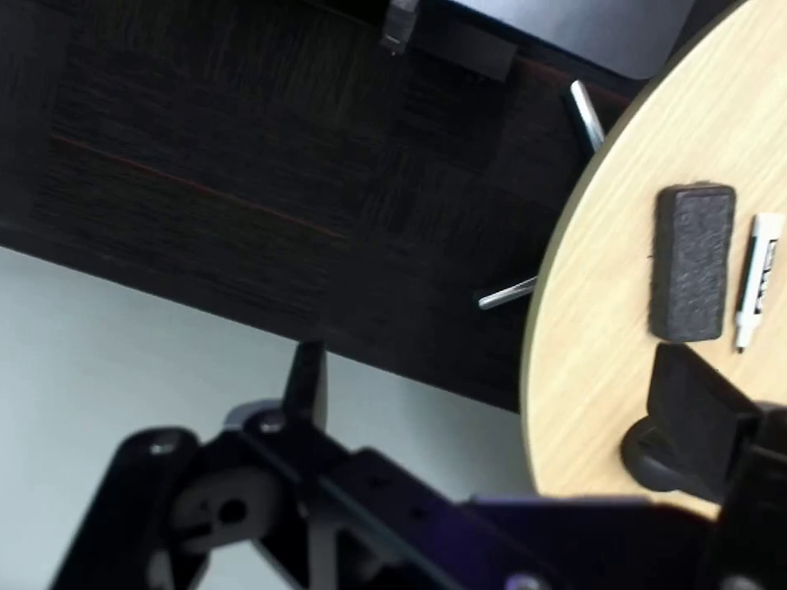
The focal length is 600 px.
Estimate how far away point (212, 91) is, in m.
1.143
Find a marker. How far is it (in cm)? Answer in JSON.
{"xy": [759, 278], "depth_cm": 48.5}
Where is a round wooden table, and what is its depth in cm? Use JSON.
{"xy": [582, 369], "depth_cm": 52.1}
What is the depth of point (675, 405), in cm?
14.6
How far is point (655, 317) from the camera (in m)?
0.499
